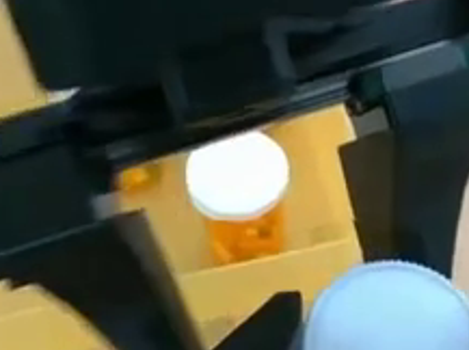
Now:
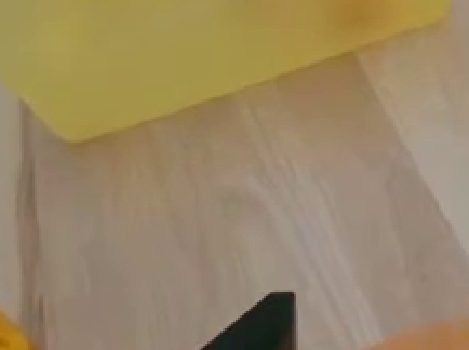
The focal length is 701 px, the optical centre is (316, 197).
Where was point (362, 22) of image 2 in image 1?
[245, 302]
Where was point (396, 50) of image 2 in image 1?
hidden
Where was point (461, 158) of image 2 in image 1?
out of view
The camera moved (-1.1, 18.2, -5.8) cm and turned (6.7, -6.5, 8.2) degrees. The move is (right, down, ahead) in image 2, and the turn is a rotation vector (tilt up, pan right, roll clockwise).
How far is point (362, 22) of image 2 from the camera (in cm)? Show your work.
Same point in image 1: (245, 302)
Lens distortion: small
Corrected for the turn = (245, 302) rotated by (-6.7, 6.5, -8.2) degrees = (346, 391)
Disparity in y = 391 - 22 = 369 px
Pixels from centre = 391 - 197 = 194 px
Depth = (focal length * move down - pixels from centre * move ahead) / disparity = (701 * 18.2 - 194 * (-5.8)) / 369 = (12758.2 - (-1125.2)) / 369 = 13883.4 / 369 = 37.6 cm
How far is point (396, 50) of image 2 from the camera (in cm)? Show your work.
Same point in image 1: hidden, so can't triangulate
Depth ≈ 38.8 cm
